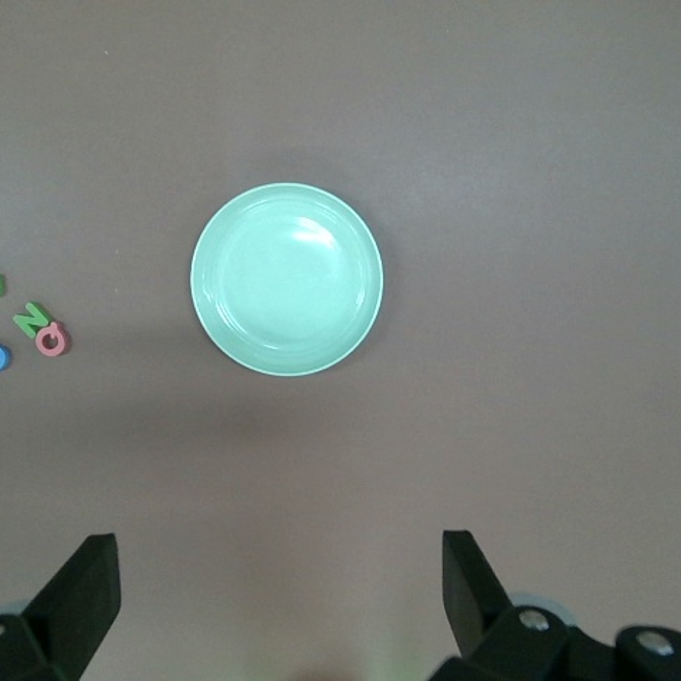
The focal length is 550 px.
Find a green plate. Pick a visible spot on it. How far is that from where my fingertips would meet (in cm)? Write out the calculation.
Where the fingertips would meet: pixel (280, 542), depth ≈ 16.4 cm
Green plate: pixel (287, 268), depth ≈ 58.1 cm
Ahead = object depth - fingertip depth = 58.1 - 16.4 = 41.7 cm
Right of the fingertips ≈ -2.0 cm
Down from the fingertips ≈ -13.8 cm
Total distance = √(ahead² + right² + down²) = √(41.7² + (-2.0)² + (-13.8)²) = 44.0 cm
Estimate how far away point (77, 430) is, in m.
0.626
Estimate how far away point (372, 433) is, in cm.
61.4
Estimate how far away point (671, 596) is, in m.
0.635
